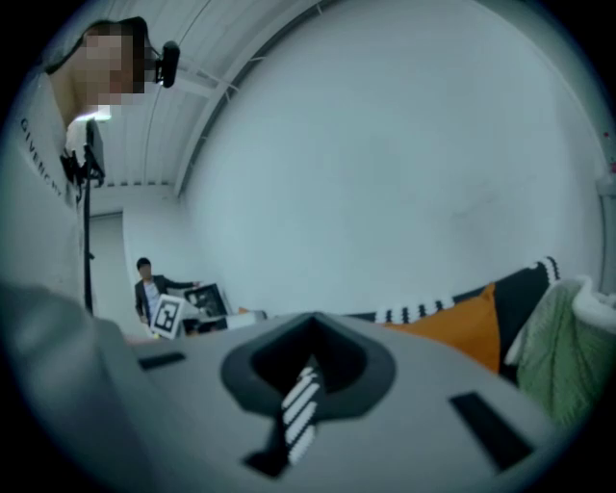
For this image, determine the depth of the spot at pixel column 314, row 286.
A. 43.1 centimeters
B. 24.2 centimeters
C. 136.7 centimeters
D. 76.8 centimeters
D
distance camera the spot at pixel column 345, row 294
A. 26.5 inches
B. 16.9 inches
A
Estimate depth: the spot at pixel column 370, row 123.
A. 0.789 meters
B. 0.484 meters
B
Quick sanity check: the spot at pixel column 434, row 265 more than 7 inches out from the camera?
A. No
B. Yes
B
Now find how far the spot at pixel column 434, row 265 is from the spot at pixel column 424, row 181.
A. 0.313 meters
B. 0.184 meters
A
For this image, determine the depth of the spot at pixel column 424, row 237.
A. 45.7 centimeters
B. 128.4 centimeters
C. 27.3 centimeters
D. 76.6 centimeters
A
